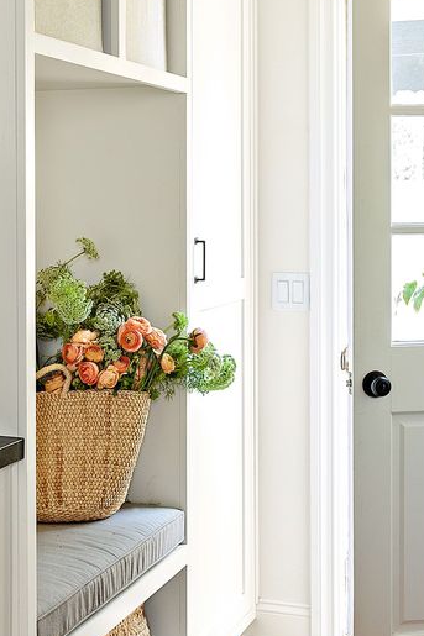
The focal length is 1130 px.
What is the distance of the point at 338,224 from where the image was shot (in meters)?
3.44

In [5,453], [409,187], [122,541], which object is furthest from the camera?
[409,187]

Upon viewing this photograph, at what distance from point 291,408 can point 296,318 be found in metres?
0.28

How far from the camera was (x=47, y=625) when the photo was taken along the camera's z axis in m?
2.17

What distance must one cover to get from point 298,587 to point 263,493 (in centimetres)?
30

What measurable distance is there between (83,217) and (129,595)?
0.94 m

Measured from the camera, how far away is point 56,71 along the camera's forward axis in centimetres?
234

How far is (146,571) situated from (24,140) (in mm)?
1109

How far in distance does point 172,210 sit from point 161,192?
0.18ft

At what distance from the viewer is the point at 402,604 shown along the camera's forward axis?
3.14 m

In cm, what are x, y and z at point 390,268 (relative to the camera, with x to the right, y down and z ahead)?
(47, -13, 303)

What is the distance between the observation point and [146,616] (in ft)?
9.66

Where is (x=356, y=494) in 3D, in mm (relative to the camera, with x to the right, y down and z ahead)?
(378, 461, 3078)

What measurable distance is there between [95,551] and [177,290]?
0.69 m

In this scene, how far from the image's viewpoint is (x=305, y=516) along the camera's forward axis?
11.6ft

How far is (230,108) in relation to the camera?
3.19 metres

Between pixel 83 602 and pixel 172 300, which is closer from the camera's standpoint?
pixel 83 602

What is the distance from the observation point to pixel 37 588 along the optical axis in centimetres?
222

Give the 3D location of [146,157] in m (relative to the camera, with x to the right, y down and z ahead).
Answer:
(-0.16, -0.40, 2.82)

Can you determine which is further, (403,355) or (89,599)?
(403,355)

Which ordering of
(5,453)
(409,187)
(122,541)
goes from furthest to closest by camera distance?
(409,187)
(122,541)
(5,453)

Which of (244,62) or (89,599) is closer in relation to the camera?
(89,599)

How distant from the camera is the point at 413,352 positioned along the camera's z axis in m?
3.06
